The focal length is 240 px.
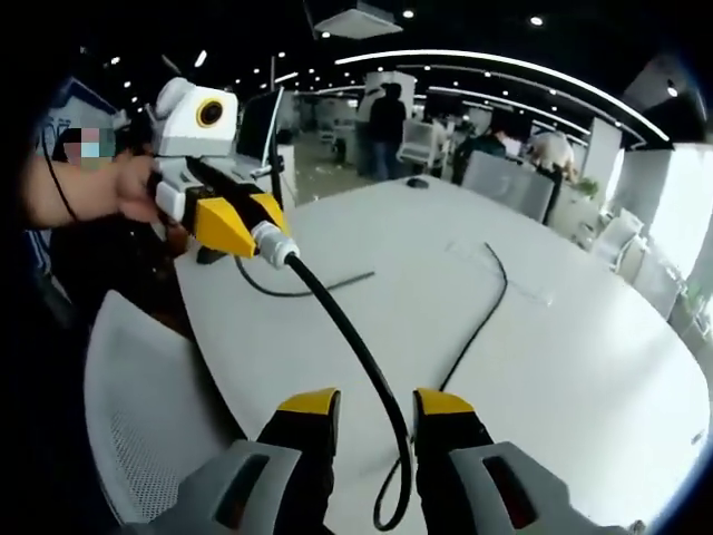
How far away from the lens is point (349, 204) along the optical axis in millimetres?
746

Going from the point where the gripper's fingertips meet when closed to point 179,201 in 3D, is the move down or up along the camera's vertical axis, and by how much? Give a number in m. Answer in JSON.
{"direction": "up", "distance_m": 0.110}

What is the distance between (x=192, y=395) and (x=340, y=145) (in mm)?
4546

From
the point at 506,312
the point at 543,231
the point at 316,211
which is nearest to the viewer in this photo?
the point at 506,312

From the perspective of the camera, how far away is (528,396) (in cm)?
26.9

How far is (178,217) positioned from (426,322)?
36.7 centimetres

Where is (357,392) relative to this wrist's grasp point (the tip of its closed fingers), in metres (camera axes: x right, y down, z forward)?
(-0.017, 0.088, 0.155)

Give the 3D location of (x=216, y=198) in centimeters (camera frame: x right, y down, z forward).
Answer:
(-9.3, -4.9, 11.9)

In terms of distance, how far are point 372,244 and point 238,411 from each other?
44.5cm

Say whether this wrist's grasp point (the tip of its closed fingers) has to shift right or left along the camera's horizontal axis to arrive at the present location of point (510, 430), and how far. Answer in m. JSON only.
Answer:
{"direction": "right", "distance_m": 0.195}

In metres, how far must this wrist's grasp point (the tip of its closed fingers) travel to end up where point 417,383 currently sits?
0.200

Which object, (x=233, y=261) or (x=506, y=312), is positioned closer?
(x=506, y=312)

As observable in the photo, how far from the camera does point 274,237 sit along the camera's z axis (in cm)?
12.3

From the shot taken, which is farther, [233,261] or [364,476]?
[233,261]

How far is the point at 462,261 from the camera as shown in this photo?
533mm

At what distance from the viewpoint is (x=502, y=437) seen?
224 millimetres

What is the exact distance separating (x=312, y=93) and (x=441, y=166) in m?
3.515

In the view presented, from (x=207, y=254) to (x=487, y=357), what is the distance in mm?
601

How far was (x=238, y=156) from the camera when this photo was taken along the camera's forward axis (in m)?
0.673

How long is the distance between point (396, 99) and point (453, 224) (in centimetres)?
273.9

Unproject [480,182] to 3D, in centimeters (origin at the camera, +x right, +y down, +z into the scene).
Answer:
(55.8, -46.8, 99.9)

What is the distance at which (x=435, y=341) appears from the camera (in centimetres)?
35.3

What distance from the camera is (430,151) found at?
252.0 centimetres

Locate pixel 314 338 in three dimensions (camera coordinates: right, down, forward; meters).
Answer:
(-0.079, 0.092, 0.342)

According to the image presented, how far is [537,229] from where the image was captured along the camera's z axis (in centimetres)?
78.7

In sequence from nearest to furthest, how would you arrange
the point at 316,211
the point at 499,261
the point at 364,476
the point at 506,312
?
the point at 364,476 < the point at 506,312 < the point at 499,261 < the point at 316,211

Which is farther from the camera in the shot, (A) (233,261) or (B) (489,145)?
(B) (489,145)
